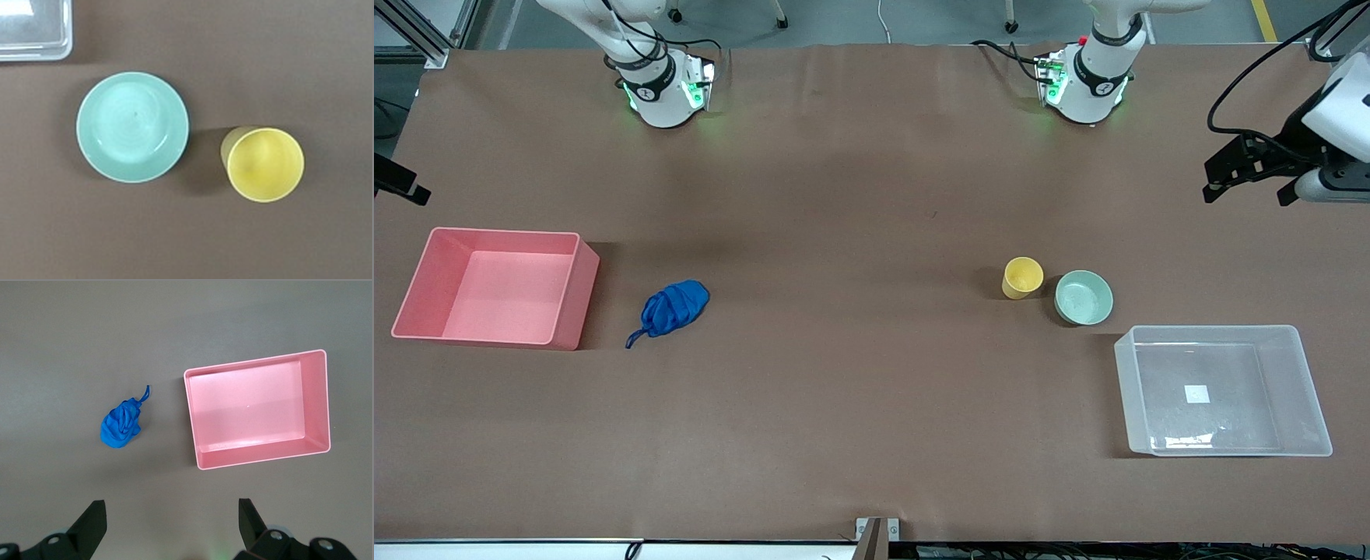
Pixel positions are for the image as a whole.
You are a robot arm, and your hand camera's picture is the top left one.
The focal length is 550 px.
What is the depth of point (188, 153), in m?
0.638
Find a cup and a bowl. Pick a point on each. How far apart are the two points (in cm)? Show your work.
Cup: pixel (263, 166), depth: about 61.0 cm
Bowl: pixel (132, 128), depth: about 63.6 cm
Gap across the image: about 15.1 cm
Depth gap = 63.6 - 61.0 = 2.6 cm
Total distance = sqrt(gap across the image^2 + depth gap^2) = sqrt(15.1^2 + 2.6^2) = 15.3 cm
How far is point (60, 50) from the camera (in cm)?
61.9
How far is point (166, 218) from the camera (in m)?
0.647
